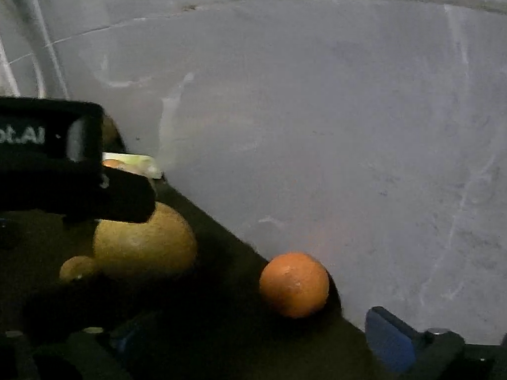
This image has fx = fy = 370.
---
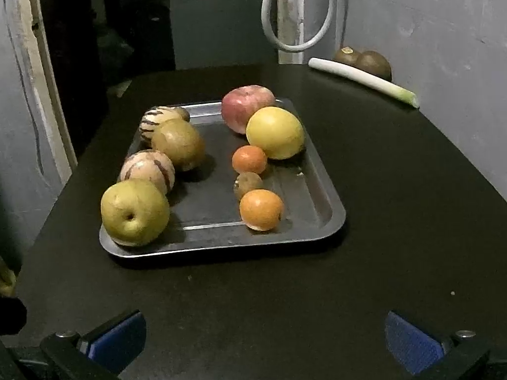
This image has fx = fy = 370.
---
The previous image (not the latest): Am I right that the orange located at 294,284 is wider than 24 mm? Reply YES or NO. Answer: YES
